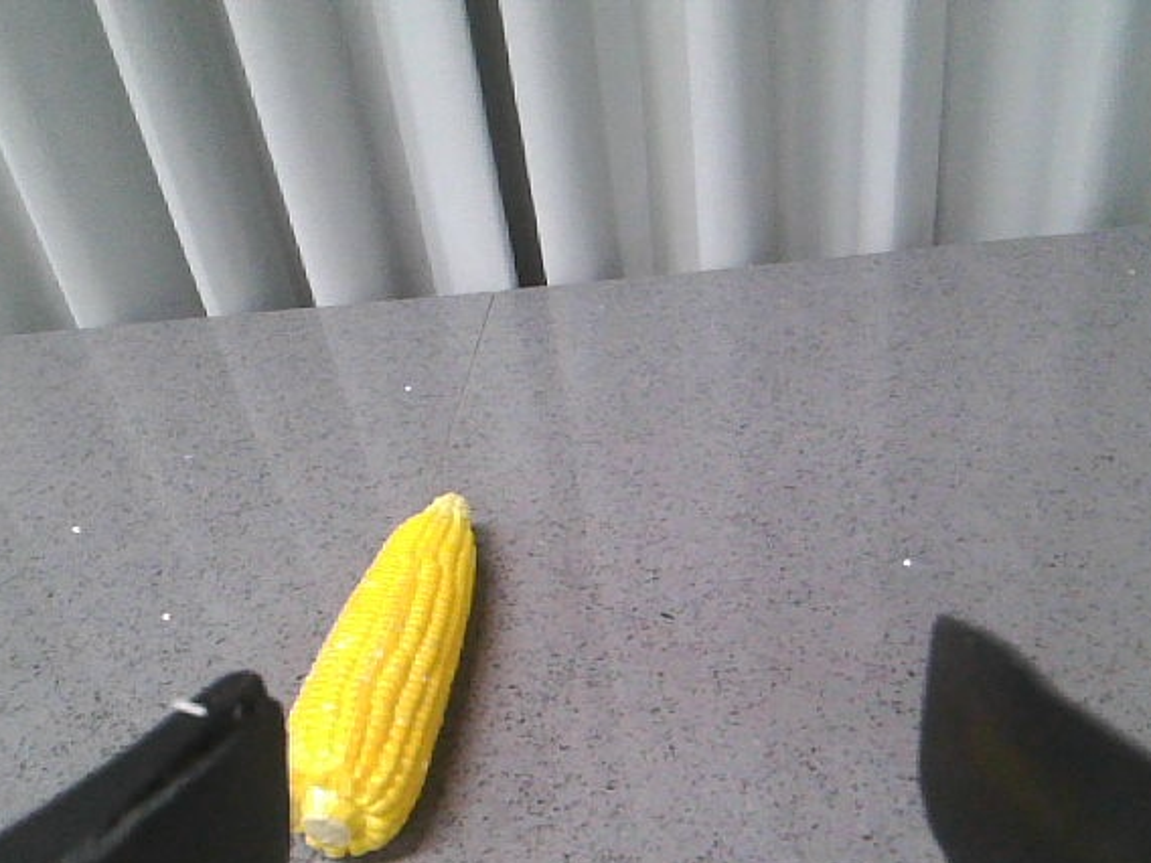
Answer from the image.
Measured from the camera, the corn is 13.1 in away.
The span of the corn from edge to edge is 1.9 in.
